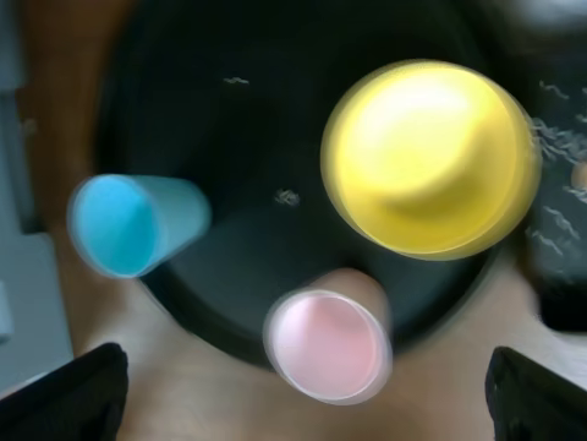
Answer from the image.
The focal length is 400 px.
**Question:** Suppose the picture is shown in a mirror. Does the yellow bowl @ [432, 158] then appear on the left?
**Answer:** yes

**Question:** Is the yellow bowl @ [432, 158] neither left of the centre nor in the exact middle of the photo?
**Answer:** yes

